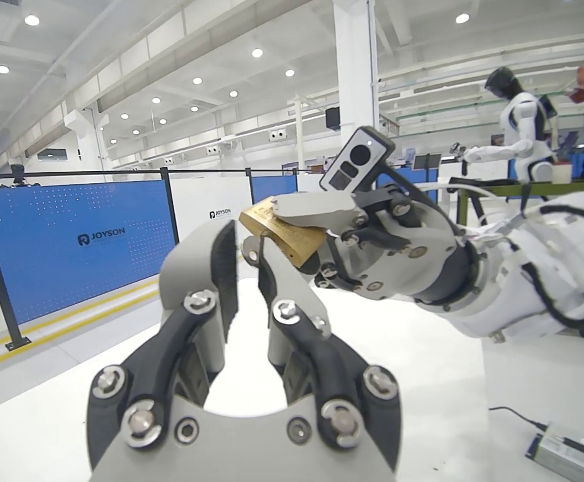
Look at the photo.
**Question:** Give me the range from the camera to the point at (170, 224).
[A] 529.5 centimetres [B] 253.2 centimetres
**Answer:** [B] 253.2 centimetres

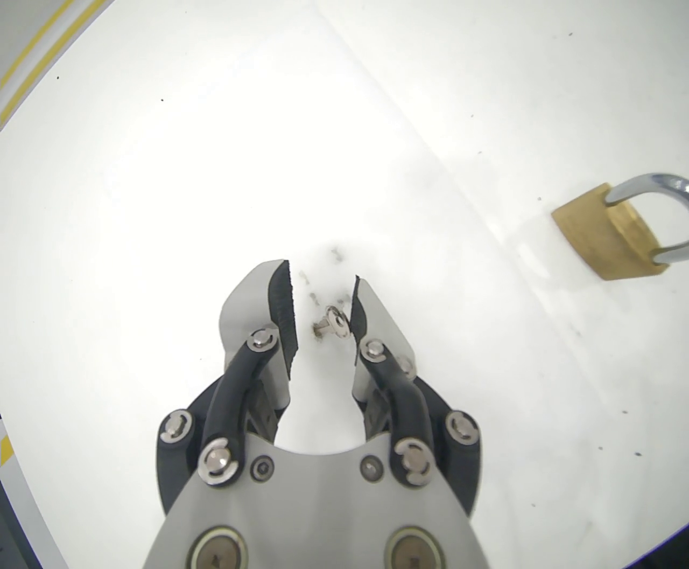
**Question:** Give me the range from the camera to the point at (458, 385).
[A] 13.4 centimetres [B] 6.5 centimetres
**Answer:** [A] 13.4 centimetres

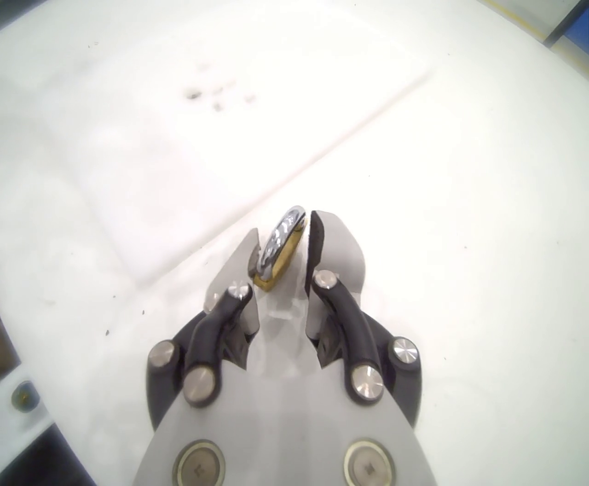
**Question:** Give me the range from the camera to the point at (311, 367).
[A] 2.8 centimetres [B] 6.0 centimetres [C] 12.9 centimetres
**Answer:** [C] 12.9 centimetres

